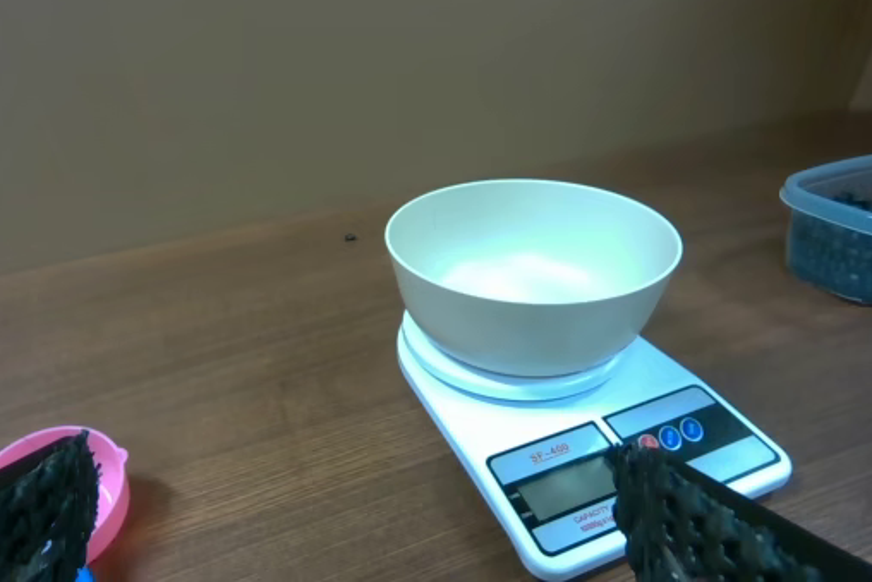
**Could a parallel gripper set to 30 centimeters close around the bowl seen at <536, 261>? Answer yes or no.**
yes

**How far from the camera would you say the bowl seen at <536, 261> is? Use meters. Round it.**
Estimated at 0.40 meters.

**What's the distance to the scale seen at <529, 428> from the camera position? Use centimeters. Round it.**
30 centimeters.

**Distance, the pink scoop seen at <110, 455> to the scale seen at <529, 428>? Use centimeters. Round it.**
Best guess: 22 centimeters.

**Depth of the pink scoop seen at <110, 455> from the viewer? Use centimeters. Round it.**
29 centimeters or so.

